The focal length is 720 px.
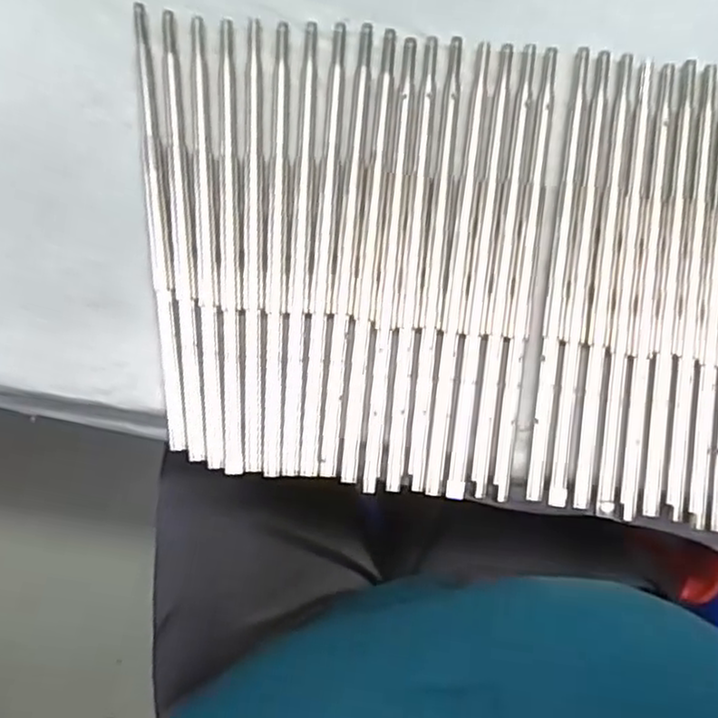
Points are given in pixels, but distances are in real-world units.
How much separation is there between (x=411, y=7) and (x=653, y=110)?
12.5 centimetres

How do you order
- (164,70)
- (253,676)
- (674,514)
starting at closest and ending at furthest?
1. (253,676)
2. (674,514)
3. (164,70)

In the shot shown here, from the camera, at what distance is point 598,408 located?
321mm

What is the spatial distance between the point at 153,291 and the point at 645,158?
0.236m

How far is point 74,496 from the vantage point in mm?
475

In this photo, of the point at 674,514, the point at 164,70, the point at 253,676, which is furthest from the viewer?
the point at 164,70

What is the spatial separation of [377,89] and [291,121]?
4.4 cm

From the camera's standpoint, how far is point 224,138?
34.1 cm

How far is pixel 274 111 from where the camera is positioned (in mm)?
344

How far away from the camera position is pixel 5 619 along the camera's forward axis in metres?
0.437

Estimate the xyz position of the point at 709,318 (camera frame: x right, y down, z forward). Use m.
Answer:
(0.158, -0.018, 0.325)

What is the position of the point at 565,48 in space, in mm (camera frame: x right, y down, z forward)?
(99, -148, 346)

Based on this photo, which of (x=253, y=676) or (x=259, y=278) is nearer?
(x=253, y=676)

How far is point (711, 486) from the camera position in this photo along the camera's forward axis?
31.7 centimetres

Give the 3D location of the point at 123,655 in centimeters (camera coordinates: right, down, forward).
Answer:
(-15.9, 20.1, 48.4)

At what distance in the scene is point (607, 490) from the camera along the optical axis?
12.42 inches

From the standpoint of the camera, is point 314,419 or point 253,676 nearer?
point 253,676

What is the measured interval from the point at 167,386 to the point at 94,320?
4.8 centimetres

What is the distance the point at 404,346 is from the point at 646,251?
119 millimetres

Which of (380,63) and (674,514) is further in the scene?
(380,63)

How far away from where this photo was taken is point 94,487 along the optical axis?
48.4 cm

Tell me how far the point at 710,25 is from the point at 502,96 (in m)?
0.108

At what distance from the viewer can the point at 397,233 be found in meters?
0.332
